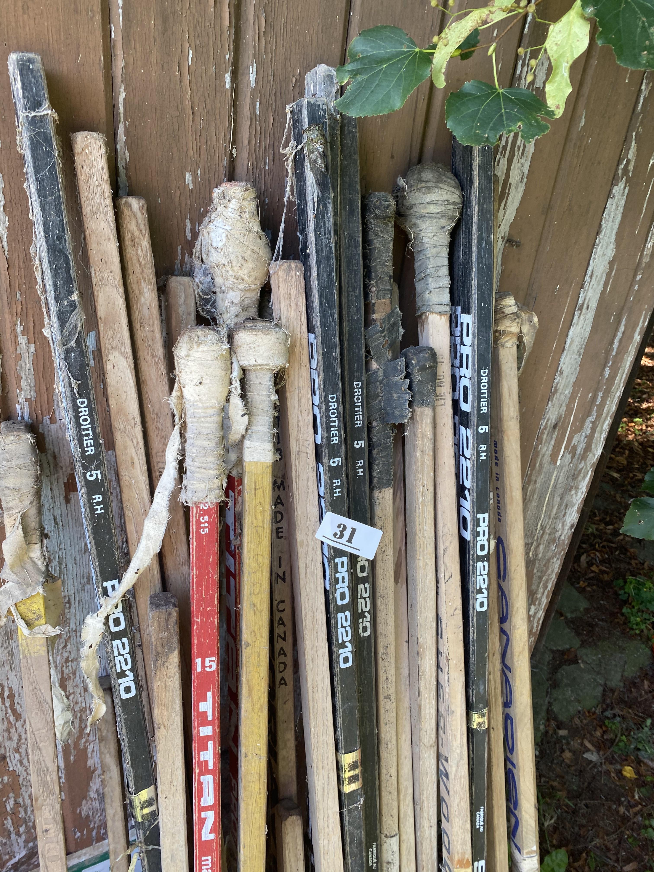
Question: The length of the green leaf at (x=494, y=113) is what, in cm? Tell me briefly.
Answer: It's about 10.0 centimeters long.

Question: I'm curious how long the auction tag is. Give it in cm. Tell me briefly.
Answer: 6.6 centimeters, roughly.

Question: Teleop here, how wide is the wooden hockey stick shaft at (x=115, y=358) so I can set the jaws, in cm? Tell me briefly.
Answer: Probably around 3.0 centimeters.

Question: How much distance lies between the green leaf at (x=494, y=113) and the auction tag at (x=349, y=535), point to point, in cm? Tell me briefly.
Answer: My estimate is 43.9 centimeters.

